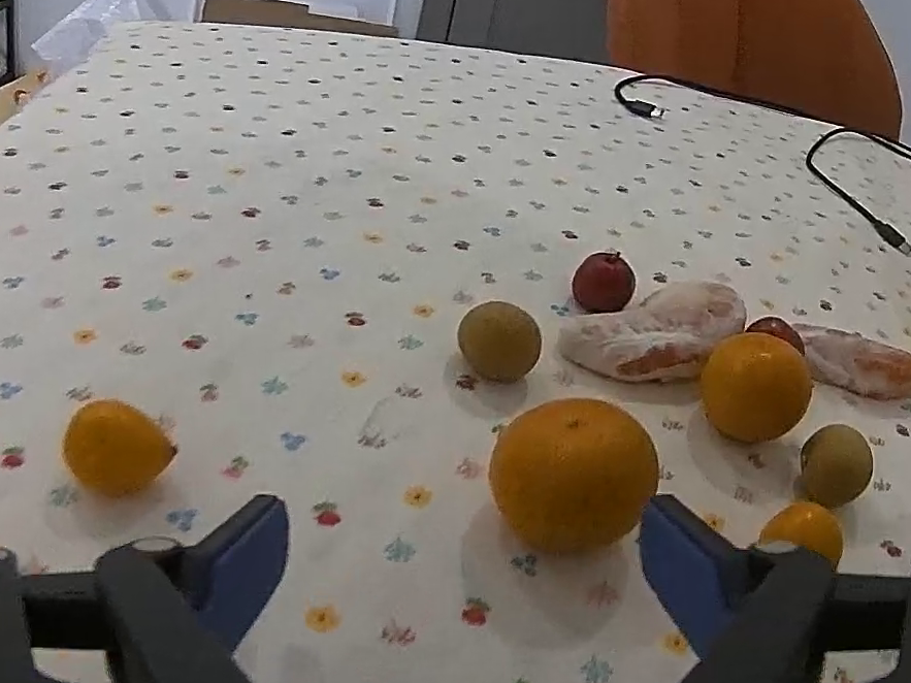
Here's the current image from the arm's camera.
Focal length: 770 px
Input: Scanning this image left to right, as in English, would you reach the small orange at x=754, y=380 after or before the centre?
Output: after
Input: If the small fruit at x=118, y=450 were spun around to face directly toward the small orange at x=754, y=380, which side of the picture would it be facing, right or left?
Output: right
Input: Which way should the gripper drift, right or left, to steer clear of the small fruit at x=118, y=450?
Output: right
